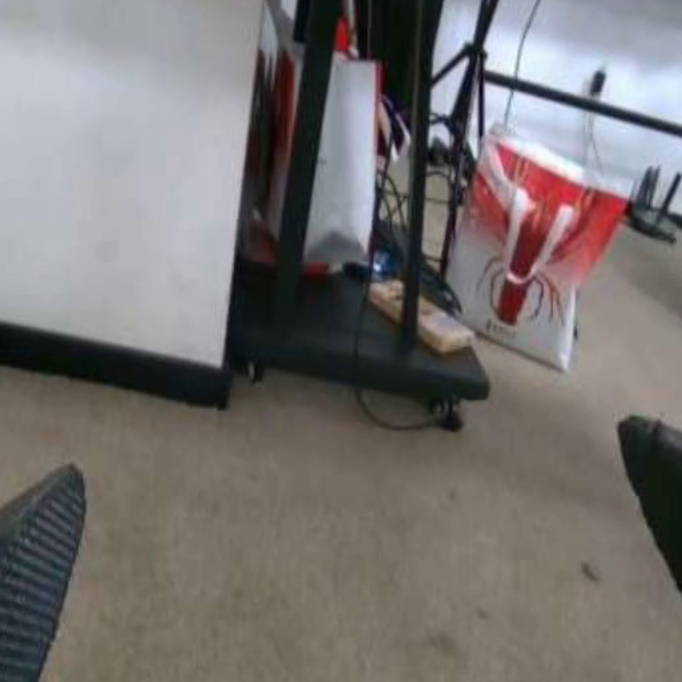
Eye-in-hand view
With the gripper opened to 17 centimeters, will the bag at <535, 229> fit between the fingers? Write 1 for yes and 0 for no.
0
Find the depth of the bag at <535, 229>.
48.7 inches.
